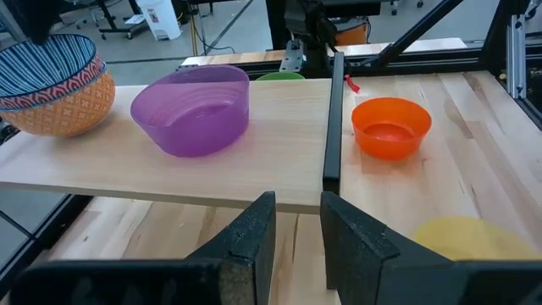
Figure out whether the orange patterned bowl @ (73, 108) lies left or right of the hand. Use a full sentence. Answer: To grasp the orange patterned bowl @ (73, 108), the jaws have to slide left.
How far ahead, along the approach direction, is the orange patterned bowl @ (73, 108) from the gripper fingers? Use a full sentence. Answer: Looking down the gripper's axis, the fingertips are behind the orange patterned bowl @ (73, 108) by 18.4 cm.
